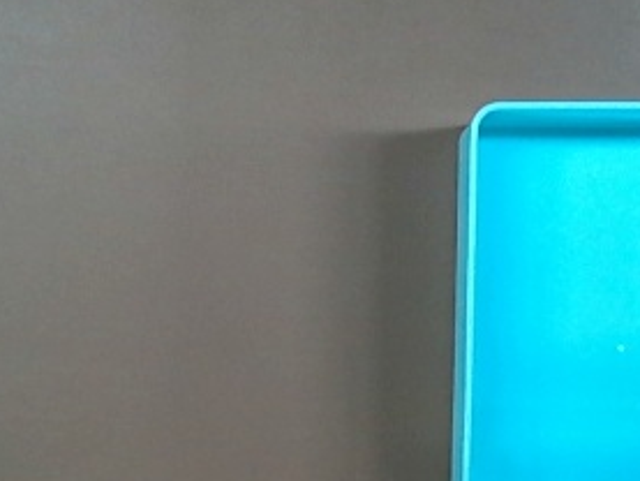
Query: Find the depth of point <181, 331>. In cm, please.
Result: 60.0 cm
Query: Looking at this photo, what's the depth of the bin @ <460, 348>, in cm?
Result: 55.8 cm
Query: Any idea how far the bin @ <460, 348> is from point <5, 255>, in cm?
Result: 30.4 cm
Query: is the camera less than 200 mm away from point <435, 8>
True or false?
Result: false
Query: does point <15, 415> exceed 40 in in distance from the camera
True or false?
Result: false
